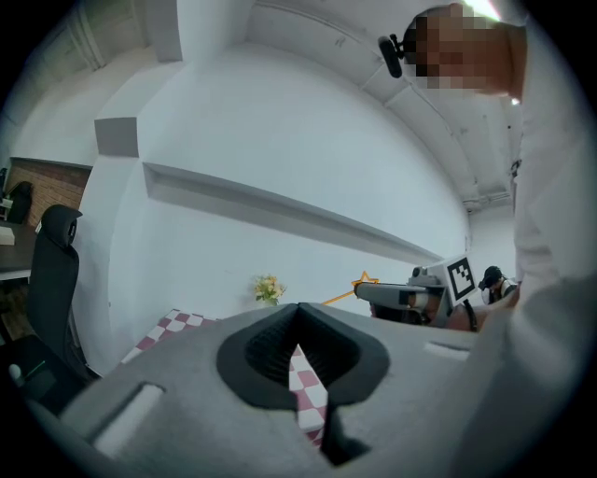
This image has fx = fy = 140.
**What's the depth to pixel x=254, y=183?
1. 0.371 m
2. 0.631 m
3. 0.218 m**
2

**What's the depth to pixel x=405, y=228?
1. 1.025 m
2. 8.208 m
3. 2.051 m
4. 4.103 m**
1

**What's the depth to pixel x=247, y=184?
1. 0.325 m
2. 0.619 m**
2

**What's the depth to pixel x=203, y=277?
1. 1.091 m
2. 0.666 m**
2

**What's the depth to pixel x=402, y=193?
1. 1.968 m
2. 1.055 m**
2

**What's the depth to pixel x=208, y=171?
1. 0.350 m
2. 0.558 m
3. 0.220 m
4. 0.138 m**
2

